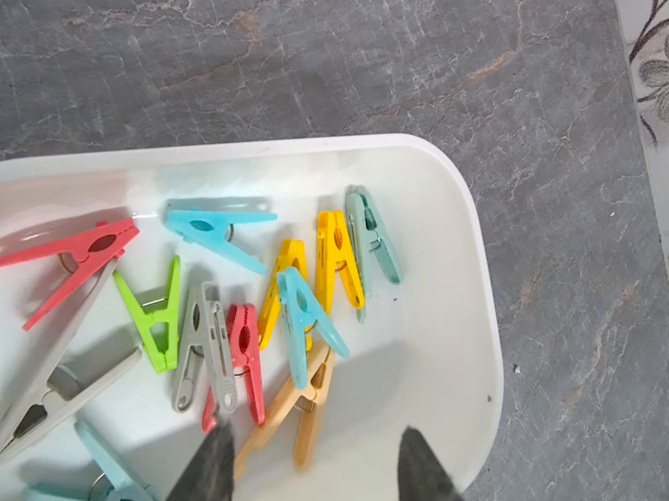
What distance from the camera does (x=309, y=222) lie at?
240 millimetres

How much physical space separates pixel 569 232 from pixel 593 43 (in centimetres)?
20.0

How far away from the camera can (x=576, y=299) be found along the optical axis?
0.393 meters

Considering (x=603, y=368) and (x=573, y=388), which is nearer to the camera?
(x=573, y=388)

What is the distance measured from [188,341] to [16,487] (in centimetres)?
7.9

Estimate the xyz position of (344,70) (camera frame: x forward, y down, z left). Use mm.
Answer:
(262, -110, -6)

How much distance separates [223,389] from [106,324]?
0.198 feet

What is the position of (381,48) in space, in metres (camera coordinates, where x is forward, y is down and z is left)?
(0.280, -0.131, -0.032)

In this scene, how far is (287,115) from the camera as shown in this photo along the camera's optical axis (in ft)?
0.783

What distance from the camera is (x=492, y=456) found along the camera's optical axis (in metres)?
0.324

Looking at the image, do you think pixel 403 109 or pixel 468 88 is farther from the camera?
pixel 468 88

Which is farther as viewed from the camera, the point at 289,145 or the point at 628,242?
the point at 628,242

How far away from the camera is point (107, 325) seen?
18.4cm

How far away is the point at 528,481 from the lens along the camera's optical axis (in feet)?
1.133

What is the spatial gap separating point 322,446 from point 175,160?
16.9cm

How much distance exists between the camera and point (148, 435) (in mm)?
194

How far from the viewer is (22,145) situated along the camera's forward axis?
0.556 ft
